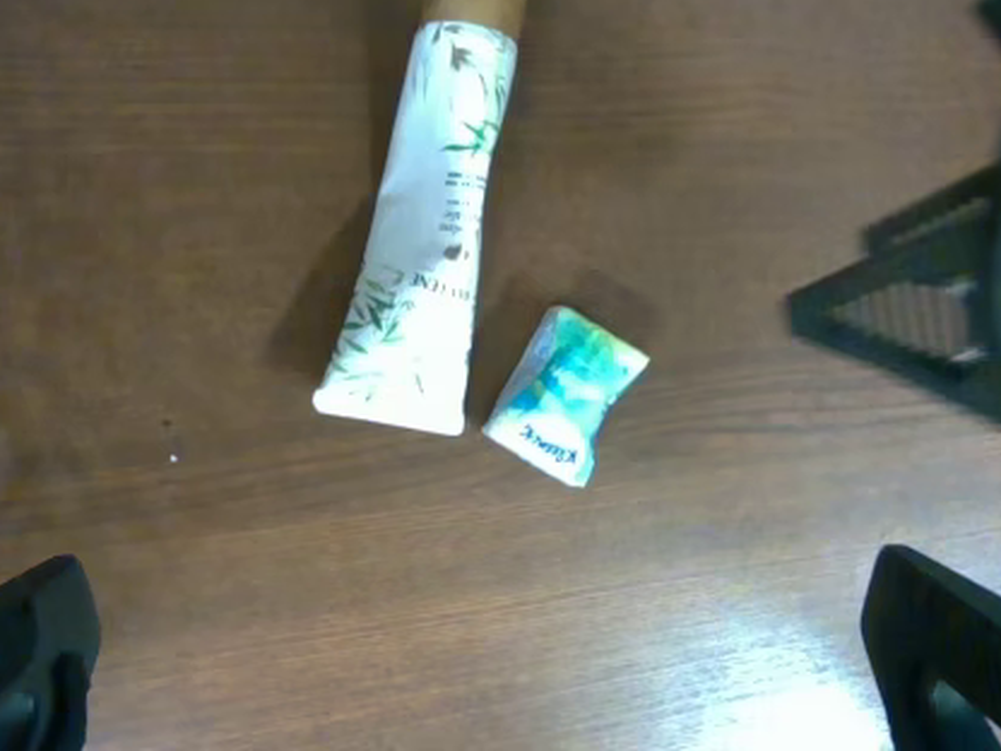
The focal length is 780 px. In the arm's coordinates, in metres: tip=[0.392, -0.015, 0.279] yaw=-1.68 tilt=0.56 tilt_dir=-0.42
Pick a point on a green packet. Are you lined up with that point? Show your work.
Green packet: pixel (576, 369)
Spot straight below the gripper: (366, 432)
Offset right in the picture: about 0.094 m
Offset up in the picture: about 0.031 m
Picture right, in the arm's axes = (cos(yaw), sin(yaw)) = (cos(-1.68), sin(-1.68)) = (-0.109, -0.994)
Picture up, in the arm's axes = (-sin(yaw), cos(yaw)) = (0.994, -0.109)
Move = offset right * picture right + offset up * picture up = 0.094 * (-0.109, -0.994) + 0.031 * (0.994, -0.109) = (0.021, -0.097) m
New position = tip + move = (0.392, -0.015) + (0.021, -0.097) = (0.413, -0.112) m
Distance to move = sqrt(0.021^2 + (-0.097)^2) = 0.099 m
Lined up (within 0.02 m)? 0.099 >= 0.02, so no
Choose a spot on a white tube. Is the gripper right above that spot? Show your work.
White tube: pixel (395, 381)
Spot straight below the gripper: (366, 432)
Offset right in the picture: about 0.011 m
Offset up in the picture: about 0.025 m
Picture right, in the arm's axes = (cos(yaw), sin(yaw)) = (cos(-1.68), sin(-1.68)) = (-0.109, -0.994)
Picture up, in the arm's axes = (-sin(yaw), cos(yaw)) = (0.994, -0.109)
Move = offset right * picture right + offset up * picture up = 0.011 * (-0.109, -0.994) + 0.025 * (0.994, -0.109) = (0.024, -0.014) m
New position = tip + move = (0.392, -0.015) + (0.024, -0.014) = (0.416, -0.029) m
Distance to move = sqrt(0.024^2 + (-0.014)^2) = 0.028 m
Lined up (within 0.02 m)? 0.028 >= 0.02, so no
